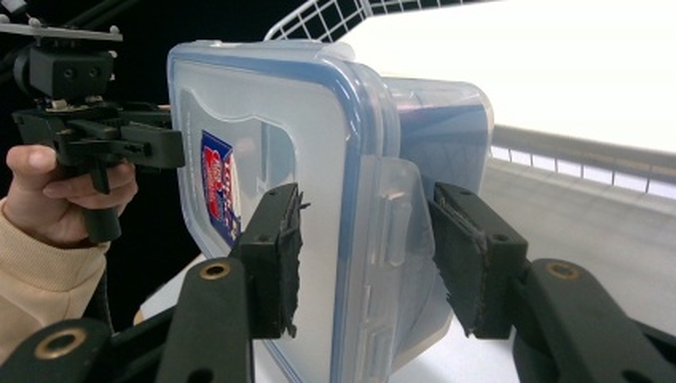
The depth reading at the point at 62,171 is 24.5 cm.
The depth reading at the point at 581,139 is 14.9 cm.
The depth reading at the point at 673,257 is 26.6 cm.
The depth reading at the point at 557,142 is 16.1 cm.
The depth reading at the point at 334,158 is 8.6 cm.
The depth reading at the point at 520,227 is 34.1 cm.
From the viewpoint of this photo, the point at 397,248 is 8.9 cm away.
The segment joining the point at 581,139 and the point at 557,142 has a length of 1.2 cm.
